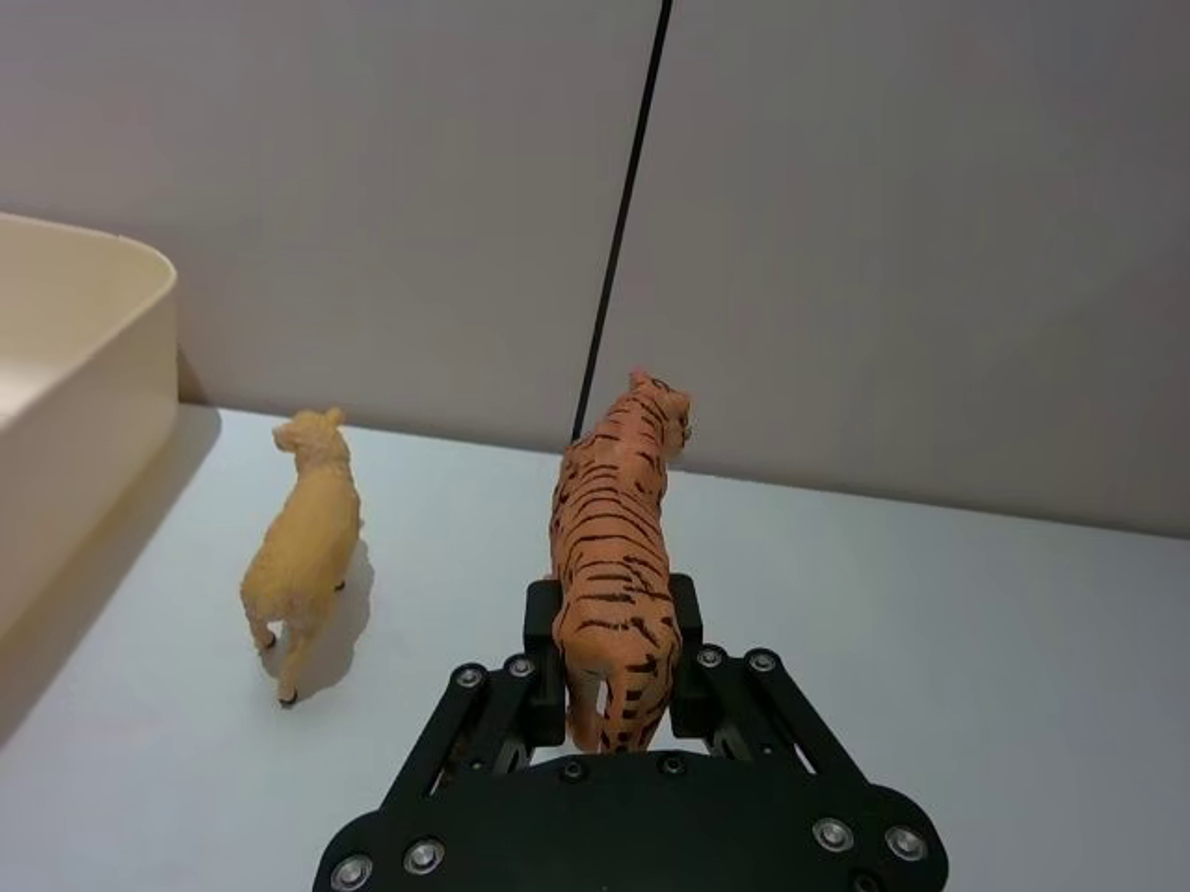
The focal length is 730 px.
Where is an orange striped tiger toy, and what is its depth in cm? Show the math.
Pixel: (621, 539)
Endpoints: (551, 560), (670, 565)
Apparent span = √((670 - 551)² + (565 - 560)²) = 119 px
True span ≈ 2.6 cm
Depth = focal length · true span / apparent span = 730 · 2.6 / 119 = 15.9 cm
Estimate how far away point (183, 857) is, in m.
0.20
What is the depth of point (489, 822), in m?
0.10
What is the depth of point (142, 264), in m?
0.33
